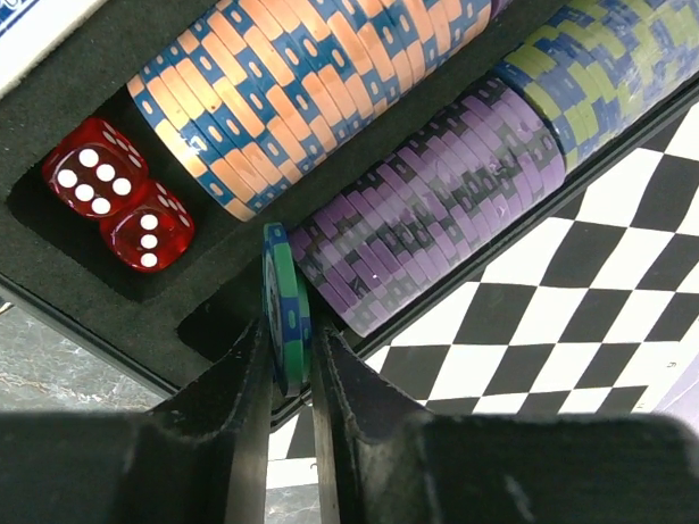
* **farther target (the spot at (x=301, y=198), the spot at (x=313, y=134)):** The spot at (x=301, y=198)
